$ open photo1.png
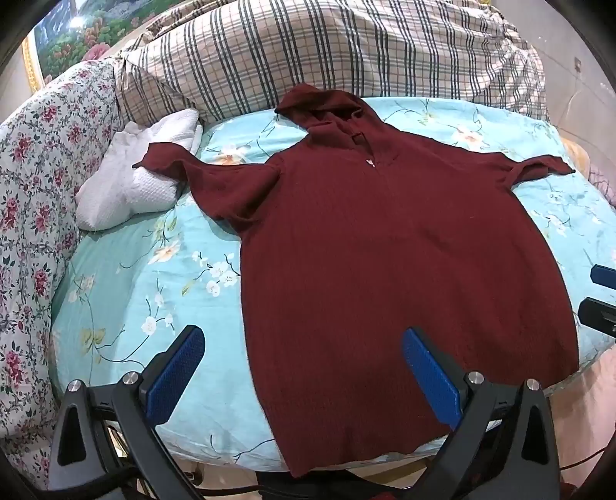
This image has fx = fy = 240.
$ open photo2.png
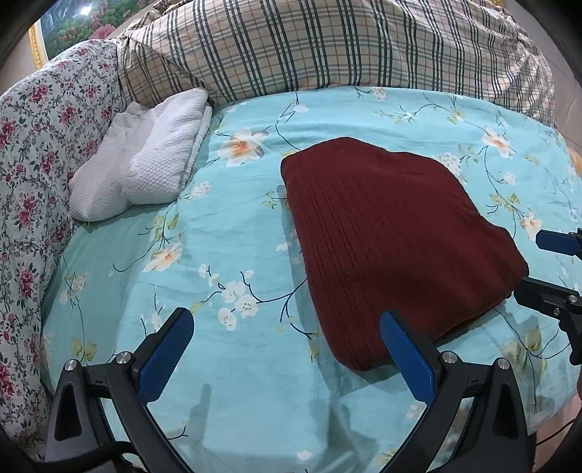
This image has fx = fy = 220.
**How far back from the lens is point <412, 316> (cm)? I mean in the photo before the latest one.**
about 23.2 centimetres

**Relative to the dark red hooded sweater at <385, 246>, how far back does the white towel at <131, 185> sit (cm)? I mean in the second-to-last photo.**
about 8.3 centimetres

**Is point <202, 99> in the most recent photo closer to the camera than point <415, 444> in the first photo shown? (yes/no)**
no

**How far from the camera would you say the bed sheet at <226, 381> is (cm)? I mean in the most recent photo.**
about 17.5 centimetres

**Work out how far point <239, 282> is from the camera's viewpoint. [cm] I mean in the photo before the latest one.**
about 29.6 centimetres

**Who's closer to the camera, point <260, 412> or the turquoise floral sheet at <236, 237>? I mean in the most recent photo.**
point <260, 412>

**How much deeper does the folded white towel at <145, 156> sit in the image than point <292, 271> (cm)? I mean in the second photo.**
about 8.2 centimetres

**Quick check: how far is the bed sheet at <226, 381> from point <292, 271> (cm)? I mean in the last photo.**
about 13.3 centimetres

